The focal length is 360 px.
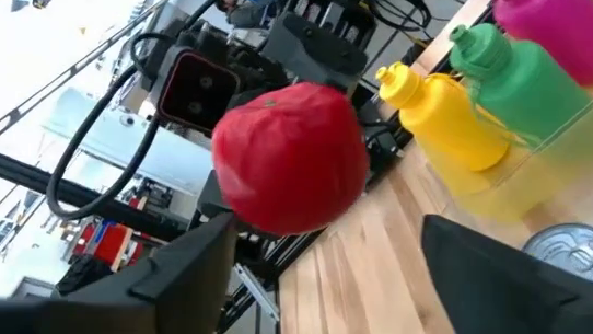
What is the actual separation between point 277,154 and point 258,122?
14mm

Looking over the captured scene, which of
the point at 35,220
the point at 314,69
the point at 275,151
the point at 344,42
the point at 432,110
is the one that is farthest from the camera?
the point at 35,220

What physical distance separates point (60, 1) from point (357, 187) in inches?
198.60

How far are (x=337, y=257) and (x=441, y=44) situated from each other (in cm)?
45.6

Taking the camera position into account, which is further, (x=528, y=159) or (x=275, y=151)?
(x=528, y=159)

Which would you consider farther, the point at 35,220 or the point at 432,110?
the point at 35,220

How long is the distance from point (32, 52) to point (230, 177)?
15.554 feet

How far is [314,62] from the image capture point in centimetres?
19.5

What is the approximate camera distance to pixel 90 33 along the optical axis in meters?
4.314

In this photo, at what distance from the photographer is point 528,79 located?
1.049 feet

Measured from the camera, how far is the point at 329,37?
209 millimetres

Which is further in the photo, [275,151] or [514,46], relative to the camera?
[514,46]

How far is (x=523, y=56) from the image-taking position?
0.322 metres

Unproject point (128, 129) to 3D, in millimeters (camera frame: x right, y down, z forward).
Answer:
(-1856, -411, 3916)

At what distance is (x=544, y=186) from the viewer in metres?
0.377

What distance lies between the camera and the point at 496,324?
7.2 centimetres

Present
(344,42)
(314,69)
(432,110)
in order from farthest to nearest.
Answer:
(432,110), (344,42), (314,69)

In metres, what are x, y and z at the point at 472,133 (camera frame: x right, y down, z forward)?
(0.211, -0.041, 0.428)

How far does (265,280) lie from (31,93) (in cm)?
421.2

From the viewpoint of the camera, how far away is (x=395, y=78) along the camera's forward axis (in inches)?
16.35

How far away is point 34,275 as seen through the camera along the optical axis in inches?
148.81

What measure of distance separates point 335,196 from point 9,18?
4626 mm

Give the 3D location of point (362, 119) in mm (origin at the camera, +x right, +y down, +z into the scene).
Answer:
(142, -101, 765)
